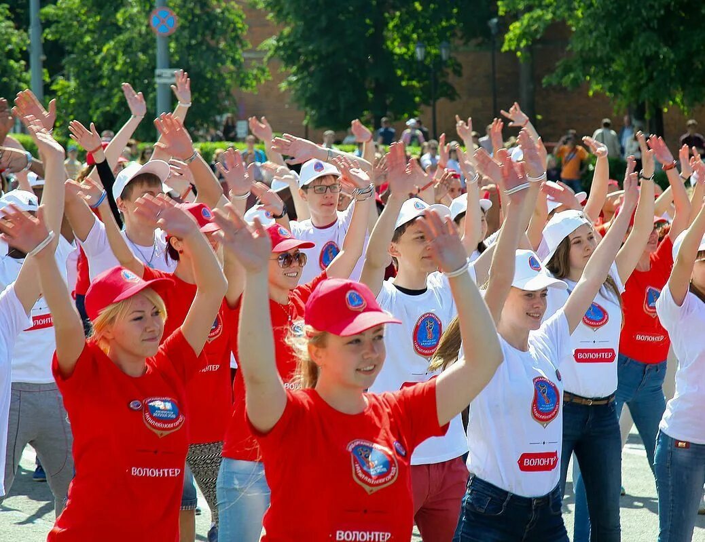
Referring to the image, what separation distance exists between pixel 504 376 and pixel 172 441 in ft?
4.58

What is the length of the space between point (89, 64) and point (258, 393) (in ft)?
111

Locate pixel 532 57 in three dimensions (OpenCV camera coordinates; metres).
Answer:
(6.70, -7.95, 40.22)

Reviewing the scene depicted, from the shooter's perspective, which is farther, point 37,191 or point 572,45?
point 572,45

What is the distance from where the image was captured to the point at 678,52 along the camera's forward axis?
24.9m

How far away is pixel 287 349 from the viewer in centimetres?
493

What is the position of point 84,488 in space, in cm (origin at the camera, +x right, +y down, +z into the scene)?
(-96, 79, 390)

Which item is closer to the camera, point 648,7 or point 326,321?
point 326,321

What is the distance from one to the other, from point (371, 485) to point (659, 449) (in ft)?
8.09

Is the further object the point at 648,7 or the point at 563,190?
the point at 648,7

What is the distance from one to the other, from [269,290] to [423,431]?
183 cm

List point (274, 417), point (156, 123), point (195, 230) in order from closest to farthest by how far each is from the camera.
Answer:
1. point (274, 417)
2. point (195, 230)
3. point (156, 123)

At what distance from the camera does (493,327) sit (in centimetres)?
355

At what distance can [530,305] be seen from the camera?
4617 millimetres

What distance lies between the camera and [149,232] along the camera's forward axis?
20.2ft

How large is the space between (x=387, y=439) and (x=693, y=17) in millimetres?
24388

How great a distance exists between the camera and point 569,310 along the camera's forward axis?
16.1ft

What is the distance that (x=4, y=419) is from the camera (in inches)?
192

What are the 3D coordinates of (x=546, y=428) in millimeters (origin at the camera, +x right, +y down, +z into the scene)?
(806, 655, 4500)

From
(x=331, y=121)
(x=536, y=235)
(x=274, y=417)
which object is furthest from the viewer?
(x=331, y=121)

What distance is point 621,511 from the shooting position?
22.9 ft

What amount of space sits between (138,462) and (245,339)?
0.98 meters

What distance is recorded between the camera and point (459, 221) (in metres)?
7.24
